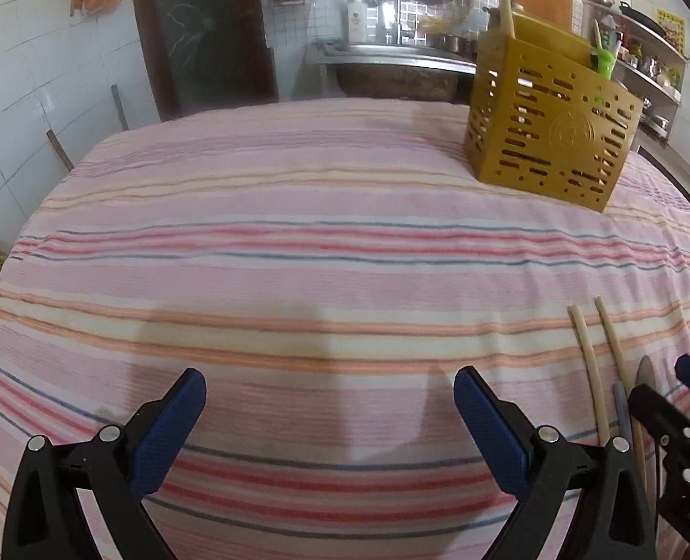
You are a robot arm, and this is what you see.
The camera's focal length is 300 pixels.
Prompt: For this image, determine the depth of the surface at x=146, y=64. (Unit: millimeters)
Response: About 988 millimeters

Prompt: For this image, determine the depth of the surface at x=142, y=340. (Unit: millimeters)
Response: About 129 millimeters

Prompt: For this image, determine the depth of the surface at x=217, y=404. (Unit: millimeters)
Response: About 113 millimeters

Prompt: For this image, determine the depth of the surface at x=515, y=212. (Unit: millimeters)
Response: About 198 millimeters

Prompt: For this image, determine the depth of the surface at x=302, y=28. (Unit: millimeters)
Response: About 1016 millimeters

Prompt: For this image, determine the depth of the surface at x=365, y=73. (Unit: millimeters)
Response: About 824 millimeters

